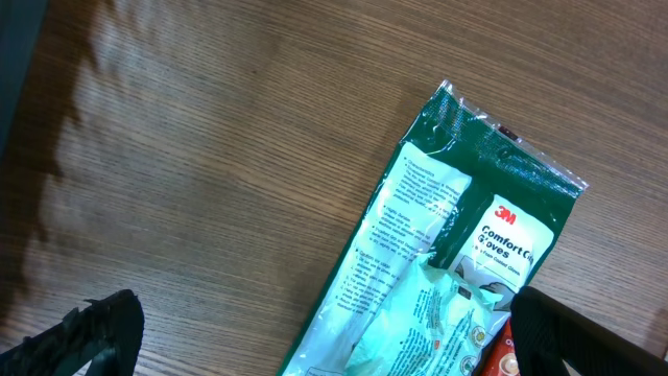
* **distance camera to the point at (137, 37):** 0.212 metres
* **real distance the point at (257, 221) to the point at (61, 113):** 0.138 metres
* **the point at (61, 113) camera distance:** 0.208 metres
